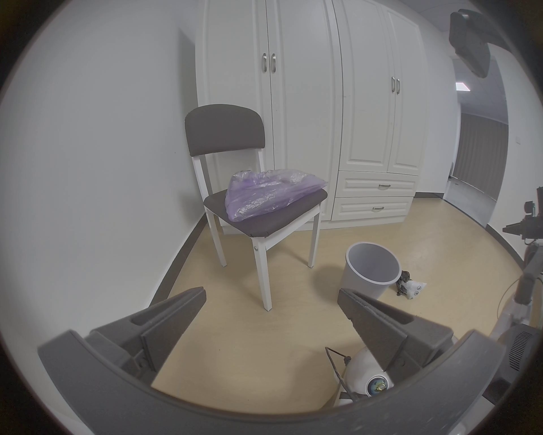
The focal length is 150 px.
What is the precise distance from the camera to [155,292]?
0.527m

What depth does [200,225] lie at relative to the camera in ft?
3.598

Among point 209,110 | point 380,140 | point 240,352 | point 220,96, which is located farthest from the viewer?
point 380,140

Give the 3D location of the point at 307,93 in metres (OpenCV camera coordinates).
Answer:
(0.189, -0.658, 0.615)

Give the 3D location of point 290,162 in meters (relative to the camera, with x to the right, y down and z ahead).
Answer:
(0.107, -0.323, 0.811)

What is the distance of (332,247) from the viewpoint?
90.0 centimetres

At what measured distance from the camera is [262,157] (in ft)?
2.453

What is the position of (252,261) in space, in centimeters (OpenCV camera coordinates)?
(-10.8, 25.6, 84.0)

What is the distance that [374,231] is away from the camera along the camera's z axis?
1005 mm

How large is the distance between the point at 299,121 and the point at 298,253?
75.7cm

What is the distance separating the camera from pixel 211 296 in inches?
25.05

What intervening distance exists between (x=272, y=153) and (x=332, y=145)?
35.2 centimetres

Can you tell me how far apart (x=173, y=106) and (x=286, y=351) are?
1.406 m

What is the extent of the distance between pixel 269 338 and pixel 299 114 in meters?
1.050

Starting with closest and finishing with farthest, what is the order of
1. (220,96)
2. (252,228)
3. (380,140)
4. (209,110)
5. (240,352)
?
(252,228) < (240,352) < (209,110) < (220,96) < (380,140)

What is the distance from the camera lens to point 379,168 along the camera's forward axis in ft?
2.717

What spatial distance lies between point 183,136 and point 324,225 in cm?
121.4

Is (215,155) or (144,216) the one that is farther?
(215,155)

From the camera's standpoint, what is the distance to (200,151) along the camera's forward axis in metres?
0.501

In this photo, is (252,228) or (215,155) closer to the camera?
(252,228)

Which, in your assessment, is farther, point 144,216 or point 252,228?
point 144,216

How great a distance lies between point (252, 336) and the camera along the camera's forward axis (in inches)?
18.72

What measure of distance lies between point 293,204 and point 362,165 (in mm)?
718
